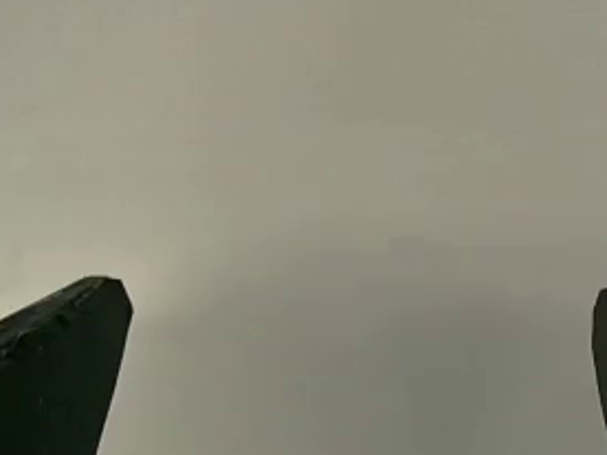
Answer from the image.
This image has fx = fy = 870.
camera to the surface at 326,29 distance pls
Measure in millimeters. About 390 millimeters from the camera.
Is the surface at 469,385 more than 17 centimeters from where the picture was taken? yep
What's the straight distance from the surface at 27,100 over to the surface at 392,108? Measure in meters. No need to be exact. I get 0.16 meters.
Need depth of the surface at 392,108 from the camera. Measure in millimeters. 390 millimeters, roughly.
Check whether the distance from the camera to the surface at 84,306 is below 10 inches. yep
